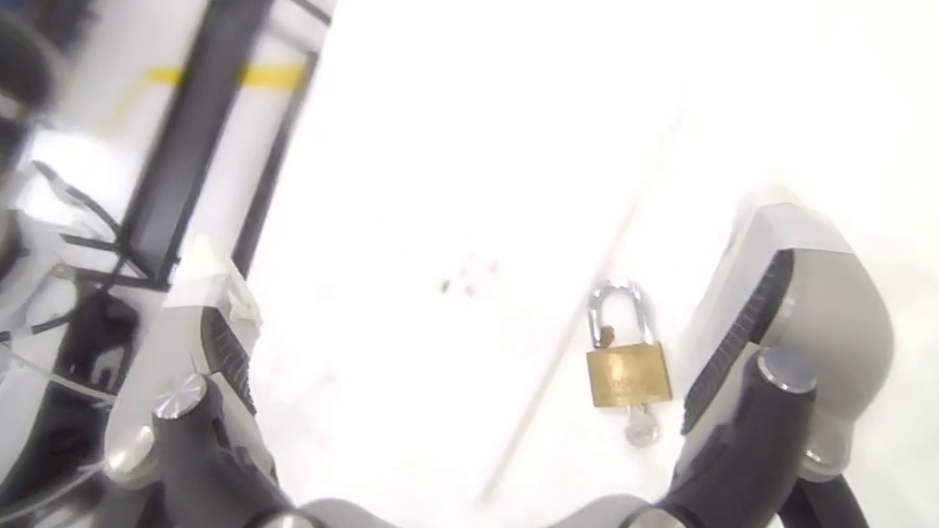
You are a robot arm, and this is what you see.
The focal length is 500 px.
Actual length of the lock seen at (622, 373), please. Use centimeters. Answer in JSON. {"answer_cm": 7.5}
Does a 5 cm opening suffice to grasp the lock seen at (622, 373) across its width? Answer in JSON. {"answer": true}
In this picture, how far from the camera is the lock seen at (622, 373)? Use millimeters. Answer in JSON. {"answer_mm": 285}
